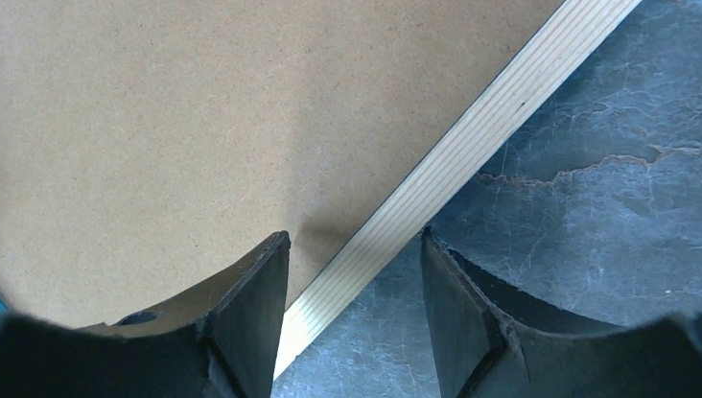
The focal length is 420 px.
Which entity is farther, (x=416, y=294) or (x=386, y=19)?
(x=416, y=294)

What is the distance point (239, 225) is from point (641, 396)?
0.149m

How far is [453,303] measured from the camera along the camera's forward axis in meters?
0.098

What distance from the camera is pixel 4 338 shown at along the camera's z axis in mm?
35

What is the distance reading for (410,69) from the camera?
13.5cm

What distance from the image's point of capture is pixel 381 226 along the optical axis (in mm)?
142

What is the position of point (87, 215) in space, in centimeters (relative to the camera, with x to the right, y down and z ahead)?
(-12.2, 0.8, 19.3)

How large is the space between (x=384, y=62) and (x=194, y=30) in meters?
0.078

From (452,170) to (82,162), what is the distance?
16.5 cm

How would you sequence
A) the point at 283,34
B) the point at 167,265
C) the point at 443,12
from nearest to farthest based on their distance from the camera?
the point at 443,12
the point at 283,34
the point at 167,265

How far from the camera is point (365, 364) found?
0.169 metres

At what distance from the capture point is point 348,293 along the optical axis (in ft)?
0.494

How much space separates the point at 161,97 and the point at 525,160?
143 millimetres

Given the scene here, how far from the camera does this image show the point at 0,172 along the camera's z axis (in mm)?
208

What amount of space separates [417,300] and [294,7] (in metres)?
0.117

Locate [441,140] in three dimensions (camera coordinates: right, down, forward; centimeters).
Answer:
(2.9, -1.9, 13.1)

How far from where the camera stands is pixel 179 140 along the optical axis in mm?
170

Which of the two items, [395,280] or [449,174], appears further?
[395,280]

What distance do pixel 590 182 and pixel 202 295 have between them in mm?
121

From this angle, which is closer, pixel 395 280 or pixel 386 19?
pixel 386 19

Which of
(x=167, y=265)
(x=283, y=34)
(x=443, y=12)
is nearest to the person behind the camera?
(x=443, y=12)

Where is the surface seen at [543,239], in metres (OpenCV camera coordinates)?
(0.066, 0.014, 0.140)

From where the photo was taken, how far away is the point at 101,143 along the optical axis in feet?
0.603
